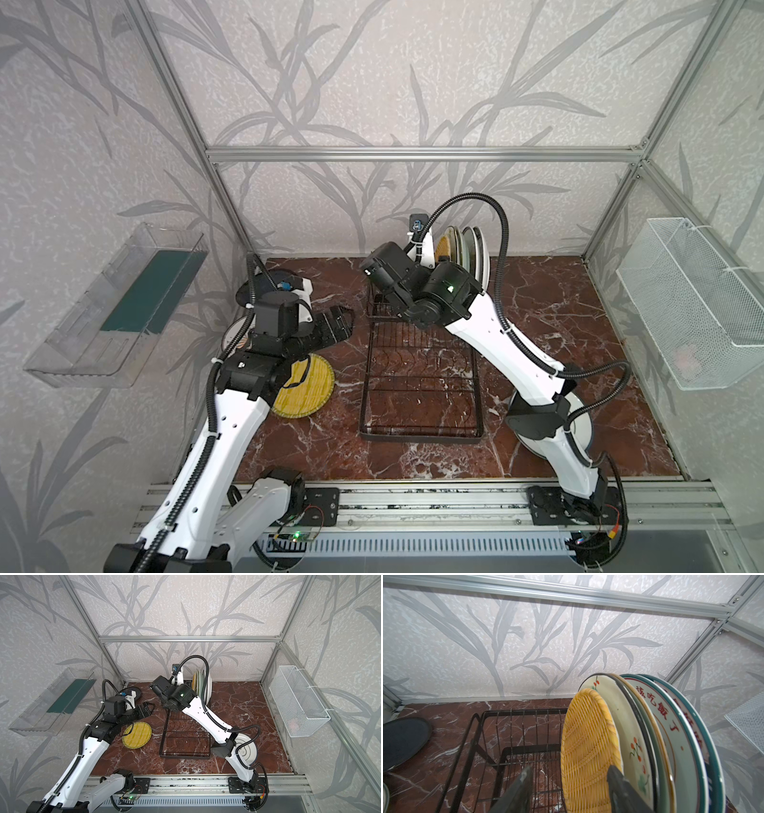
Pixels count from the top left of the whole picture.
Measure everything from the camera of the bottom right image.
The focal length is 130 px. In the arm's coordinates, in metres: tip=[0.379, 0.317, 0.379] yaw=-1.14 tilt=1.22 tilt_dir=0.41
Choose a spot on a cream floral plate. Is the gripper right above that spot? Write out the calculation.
Cream floral plate: at (626, 723)
Where the gripper would land: (562, 803)
Error right in the image ~ 0.053 m
Error up in the image ~ 0.039 m
Image right, in the arm's axes = (cos(yaw), sin(yaw)) = (cos(-1.14), sin(-1.14)) = (0.418, -0.909)
Image up, in the arm's axes = (-sin(yaw), cos(yaw)) = (0.909, 0.418)
Move = error right * image right + error up * image up = 0.053 * (0.418, -0.909) + 0.039 * (0.909, 0.418) = (0.058, -0.032) m
Target = tip + move = (0.379, 0.317) + (0.058, -0.032) = (0.437, 0.285) m
Length of the move = sqrt(0.058**2 + (-0.032)**2) = 0.066 m
Lined up (within 0.02 m)? 0.066 >= 0.02, so no
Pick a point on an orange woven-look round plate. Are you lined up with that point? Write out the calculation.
Orange woven-look round plate: at (589, 739)
Where the gripper would land: (562, 803)
Error right in the image ~ 0.030 m
Error up in the image ~ 0.053 m
Image right, in the arm's axes = (cos(yaw), sin(yaw)) = (cos(-1.14), sin(-1.14)) = (0.418, -0.909)
Image up, in the arm's axes = (-sin(yaw), cos(yaw)) = (0.909, 0.418)
Move = error right * image right + error up * image up = 0.030 * (0.418, -0.909) + 0.053 * (0.909, 0.418) = (0.061, -0.005) m
Target = tip + move = (0.379, 0.317) + (0.061, -0.005) = (0.440, 0.312) m
Length of the move = sqrt(0.061**2 + (-0.005)**2) = 0.061 m
Lined up (within 0.02 m)? 0.061 >= 0.02, so no
